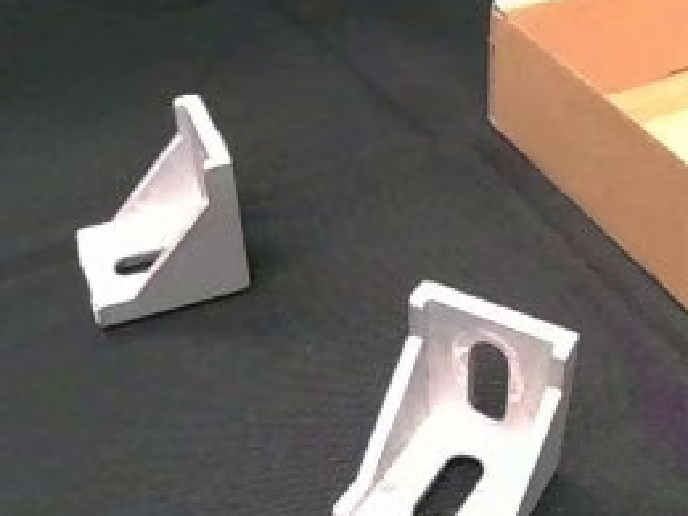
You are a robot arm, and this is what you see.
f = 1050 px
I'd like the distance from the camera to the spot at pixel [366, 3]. Estimated at 16.0 inches.
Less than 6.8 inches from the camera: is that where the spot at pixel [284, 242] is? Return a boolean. false
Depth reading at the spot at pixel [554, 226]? Somewhere near 11.6 inches.
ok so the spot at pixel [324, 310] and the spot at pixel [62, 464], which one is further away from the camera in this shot The spot at pixel [324, 310] is deeper.
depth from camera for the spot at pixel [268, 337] The camera is 10.4 inches from the spot at pixel [268, 337].
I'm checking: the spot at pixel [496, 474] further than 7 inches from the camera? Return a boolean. true
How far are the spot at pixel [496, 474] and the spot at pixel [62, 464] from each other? Straight line: 3.8 inches.
